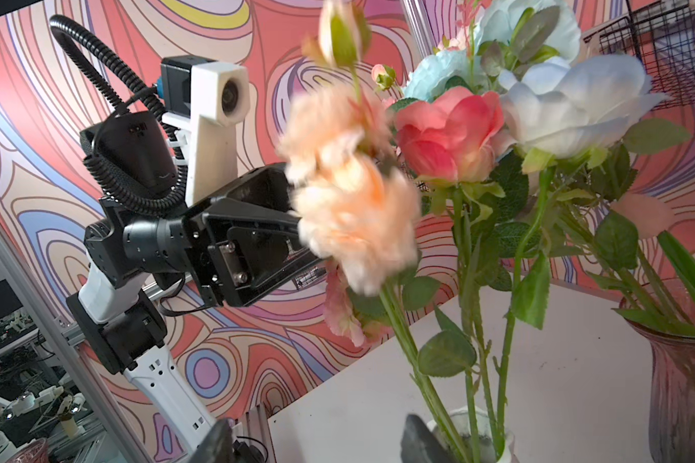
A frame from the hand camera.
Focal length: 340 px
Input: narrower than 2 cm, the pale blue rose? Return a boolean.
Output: false
